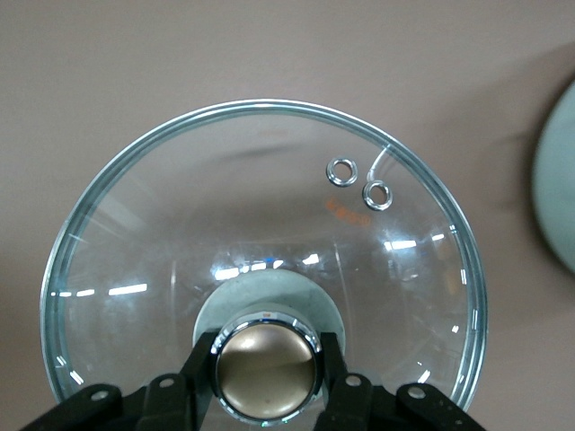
The estimated depth of point (x=461, y=108) from the camera is 32.1 centimeters.
Measured from the camera, point (x=419, y=379) is 21.9 centimeters away.
The camera's distance to point (x=279, y=153) comes out to 28.2 centimeters.
The offset in depth of point (x=3, y=311) relative to point (x=225, y=128) is 6.2 centimeters.
In camera coordinates, point (x=137, y=228) has a depth of 21.3 centimeters.
From the lens, point (x=443, y=380) is about 20.7 centimeters away.
